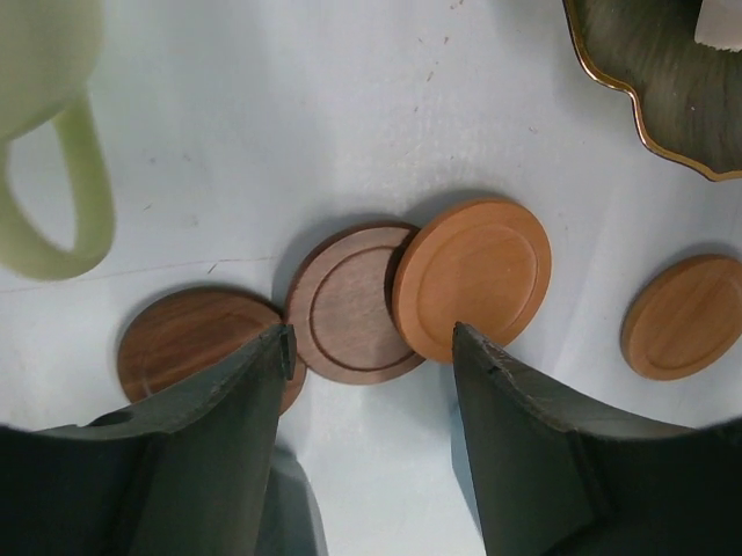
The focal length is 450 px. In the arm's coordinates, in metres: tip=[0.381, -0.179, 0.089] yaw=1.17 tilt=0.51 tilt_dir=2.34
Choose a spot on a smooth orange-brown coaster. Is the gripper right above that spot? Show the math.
Smooth orange-brown coaster: pixel (475, 269)
Going straight down, the gripper lands at: (340, 264)
Offset right in the picture ~ 0.068 m
Offset up in the picture ~ -0.009 m
Picture right, in the arm's axes = (cos(yaw), sin(yaw)) = (cos(1.17), sin(1.17)) = (0.390, 0.921)
Picture up, in the arm's axes = (-sin(yaw), cos(yaw)) = (-0.921, 0.390)
Move = offset right * picture right + offset up * picture up = 0.068 * (0.390, 0.921) + (-0.009) * (-0.921, 0.390) = (0.035, 0.059) m
New position = tip + move = (0.381, -0.179) + (0.035, 0.059) = (0.416, -0.120) m
Length of the move = sqrt(0.035**2 + 0.059**2) = 0.069 m
Lined up (within 0.02 m)? 0.069 >= 0.02, so no
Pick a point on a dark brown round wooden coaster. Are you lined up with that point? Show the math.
Dark brown round wooden coaster: pixel (339, 307)
Going straight down, the gripper lands at: (340, 264)
Offset right in the picture ~ -0.001 m
Offset up in the picture ~ -0.023 m
Picture right, in the arm's axes = (cos(yaw), sin(yaw)) = (cos(1.17), sin(1.17)) = (0.390, 0.921)
Picture up, in the arm's axes = (-sin(yaw), cos(yaw)) = (-0.921, 0.390)
Move = offset right * picture right + offset up * picture up = -0.001 * (0.390, 0.921) + (-0.023) * (-0.921, 0.390) = (0.021, -0.010) m
New position = tip + move = (0.381, -0.179) + (0.021, -0.010) = (0.402, -0.189) m
Length of the move = sqrt(0.021**2 + (-0.010)**2) = 0.023 m
Lined up (within 0.02 m)? 0.023 >= 0.02, so no
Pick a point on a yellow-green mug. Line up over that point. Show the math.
Yellow-green mug: pixel (50, 37)
Going straight down, the gripper lands at: (340, 264)
Offset right in the picture ~ -0.097 m
Offset up in the picture ~ 0.093 m
Picture right, in the arm's axes = (cos(yaw), sin(yaw)) = (cos(1.17), sin(1.17)) = (0.390, 0.921)
Picture up, in the arm's axes = (-sin(yaw), cos(yaw)) = (-0.921, 0.390)
Move = offset right * picture right + offset up * picture up = -0.097 * (0.390, 0.921) + 0.093 * (-0.921, 0.390) = (-0.123, -0.053) m
New position = tip + move = (0.381, -0.179) + (-0.123, -0.053) = (0.258, -0.232) m
Length of the move = sqrt((-0.123)**2 + (-0.053)**2) = 0.134 m
Lined up already (within 0.02 m)? 0.134 >= 0.02, so no
